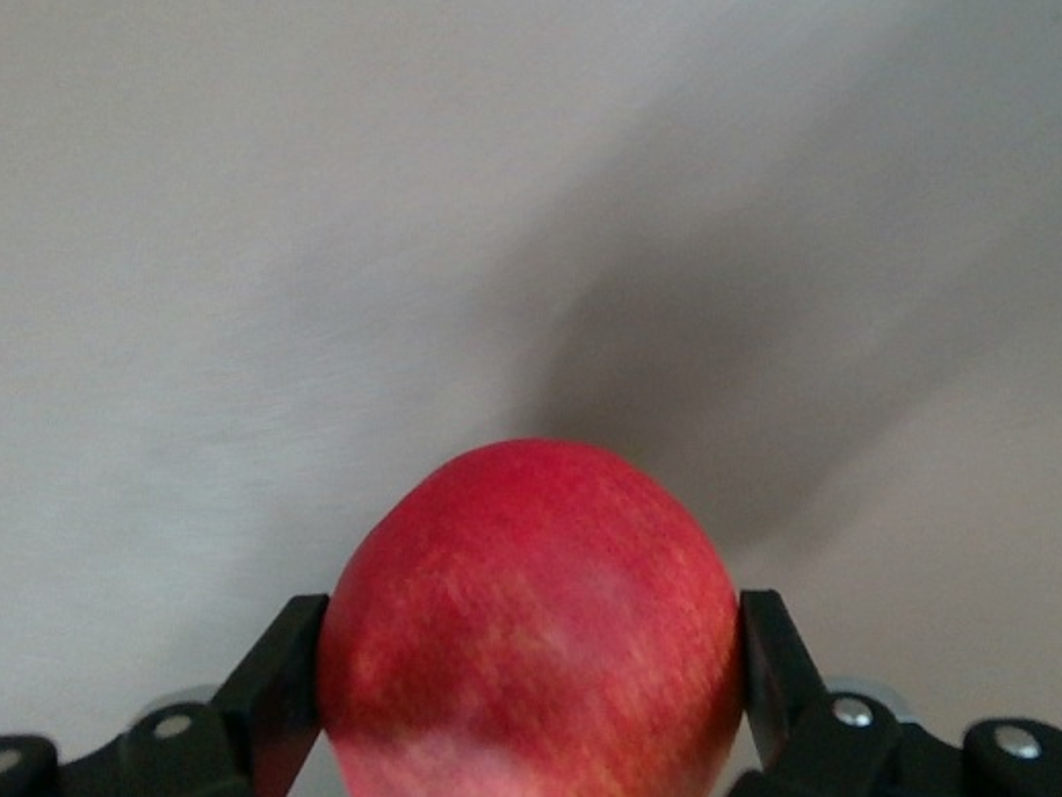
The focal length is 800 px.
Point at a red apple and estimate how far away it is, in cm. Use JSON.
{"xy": [531, 639], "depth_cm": 11.8}
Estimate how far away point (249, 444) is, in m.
0.212
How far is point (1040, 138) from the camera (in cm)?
18.1
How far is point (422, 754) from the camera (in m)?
0.118
